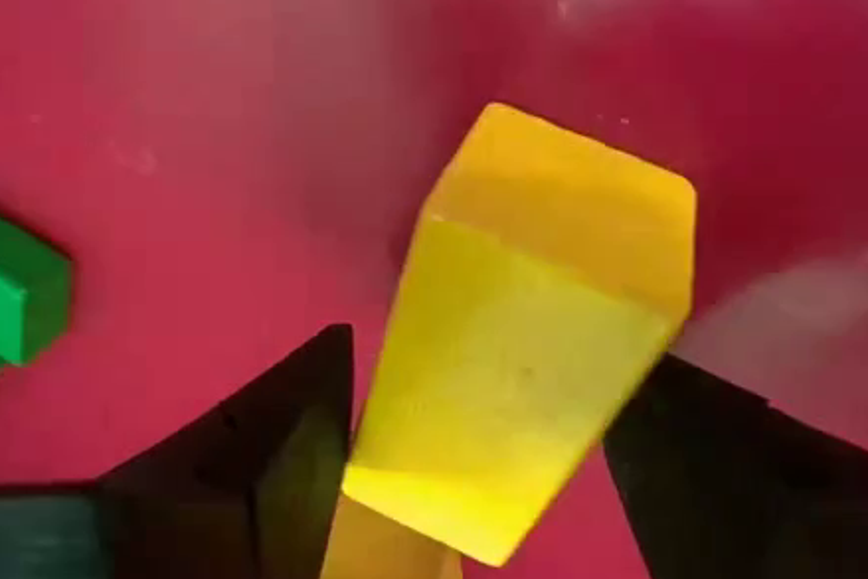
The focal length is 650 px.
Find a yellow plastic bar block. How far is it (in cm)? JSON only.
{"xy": [520, 338], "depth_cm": 7.6}
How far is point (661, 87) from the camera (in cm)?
8.8
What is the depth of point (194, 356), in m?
0.157
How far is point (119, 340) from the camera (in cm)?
16.4
